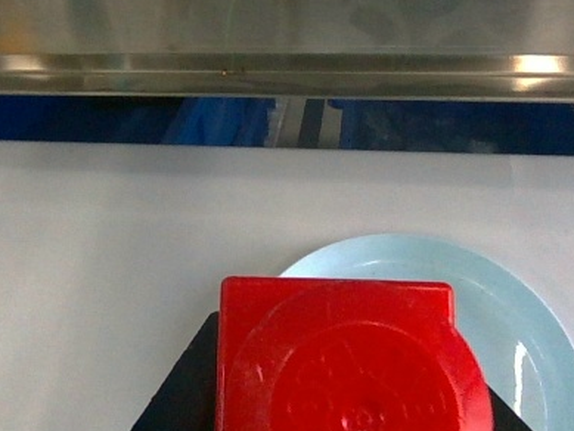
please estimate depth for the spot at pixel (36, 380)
13.6 in
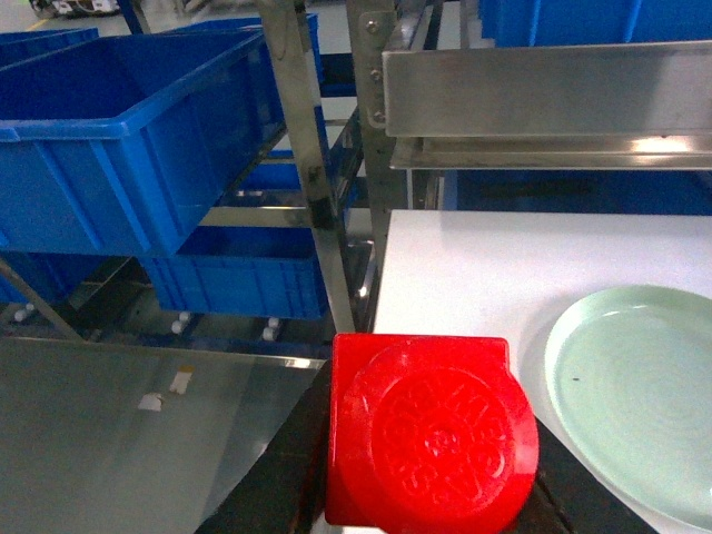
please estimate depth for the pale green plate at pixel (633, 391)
12.5 in
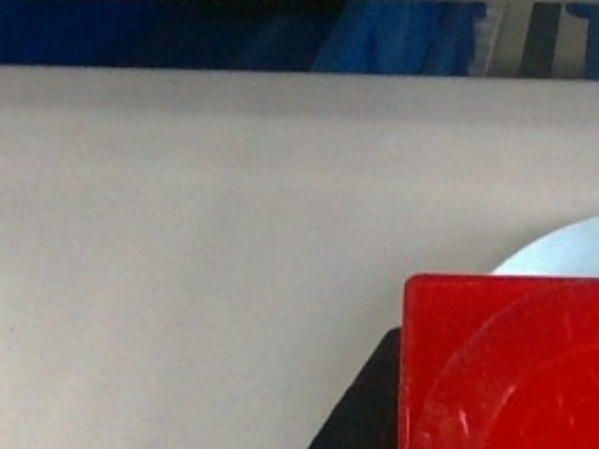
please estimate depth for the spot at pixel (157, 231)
17.1 in
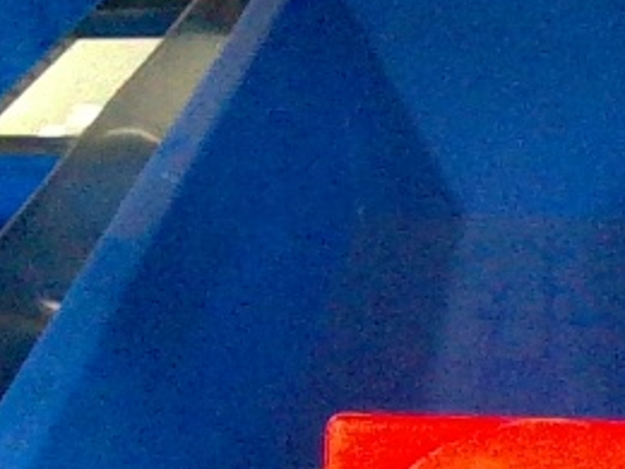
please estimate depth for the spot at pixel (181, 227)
13.1 in
